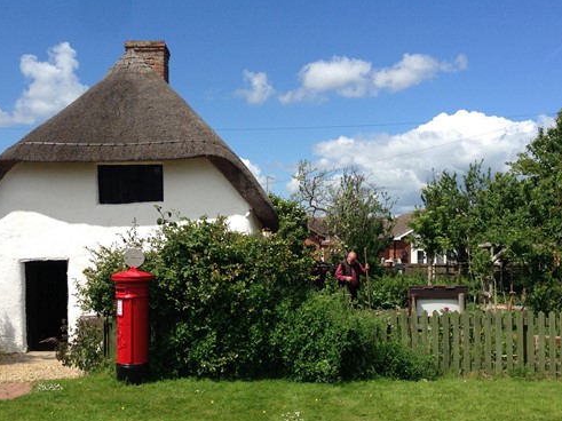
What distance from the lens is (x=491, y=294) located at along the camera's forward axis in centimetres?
1971

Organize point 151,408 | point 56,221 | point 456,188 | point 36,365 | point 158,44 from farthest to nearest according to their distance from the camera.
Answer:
1. point 456,188
2. point 158,44
3. point 56,221
4. point 36,365
5. point 151,408

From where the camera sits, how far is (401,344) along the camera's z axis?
28.9ft

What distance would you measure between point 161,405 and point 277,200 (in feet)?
63.9

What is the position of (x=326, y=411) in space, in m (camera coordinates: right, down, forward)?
(0.53, 2.35, 6.97)

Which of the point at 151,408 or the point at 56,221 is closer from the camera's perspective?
the point at 151,408

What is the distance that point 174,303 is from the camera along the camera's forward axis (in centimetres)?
849

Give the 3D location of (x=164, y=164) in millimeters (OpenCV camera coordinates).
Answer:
(-2513, -997, 12645)

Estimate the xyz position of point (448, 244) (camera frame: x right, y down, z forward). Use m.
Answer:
(6.83, 1.38, 24.70)

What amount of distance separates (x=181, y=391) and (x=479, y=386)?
3988 millimetres

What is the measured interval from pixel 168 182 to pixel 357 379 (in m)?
6.21

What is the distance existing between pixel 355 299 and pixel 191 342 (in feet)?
15.7

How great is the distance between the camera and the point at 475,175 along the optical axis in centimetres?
3425

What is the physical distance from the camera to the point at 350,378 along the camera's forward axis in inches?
334

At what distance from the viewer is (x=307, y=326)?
8.39m

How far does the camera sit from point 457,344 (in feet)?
28.8

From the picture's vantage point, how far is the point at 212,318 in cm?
845

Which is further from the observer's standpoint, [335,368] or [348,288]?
[348,288]

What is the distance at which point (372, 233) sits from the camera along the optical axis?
91.4 feet

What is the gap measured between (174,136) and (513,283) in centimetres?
1461

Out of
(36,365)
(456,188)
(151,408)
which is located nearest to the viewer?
(151,408)

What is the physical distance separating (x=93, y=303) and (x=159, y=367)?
1.38 metres

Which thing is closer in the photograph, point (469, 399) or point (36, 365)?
point (469, 399)
